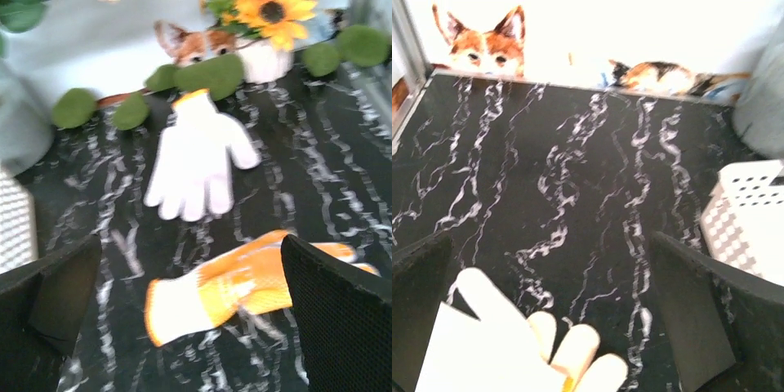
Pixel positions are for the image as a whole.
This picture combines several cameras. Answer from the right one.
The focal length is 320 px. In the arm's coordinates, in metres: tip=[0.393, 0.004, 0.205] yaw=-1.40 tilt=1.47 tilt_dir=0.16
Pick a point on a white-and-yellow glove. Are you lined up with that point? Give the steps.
White-and-yellow glove: pixel (508, 343)
Spot straight below the gripper: (547, 331)
Offset right in the picture ≈ -0.036 m
Offset up in the picture ≈ -0.012 m
Picture right, in the arm's axes = (cos(yaw), sin(yaw)) = (cos(-1.40), sin(-1.40)) = (0.170, -0.985)
Picture up, in the arm's axes = (-sin(yaw), cos(yaw)) = (0.985, 0.170)
Move = offset right × picture right + offset up × picture up = -0.036 × (0.170, -0.985) + (-0.012) × (0.985, 0.170) = (-0.018, 0.033) m
New position = tip + move = (0.393, 0.004) + (-0.018, 0.033) = (0.375, 0.037) m
Distance to move = √((-0.018)² + 0.033²) = 0.038 m
Lined up (within 0.02 m)? 0.038 ≥ 0.02, so no
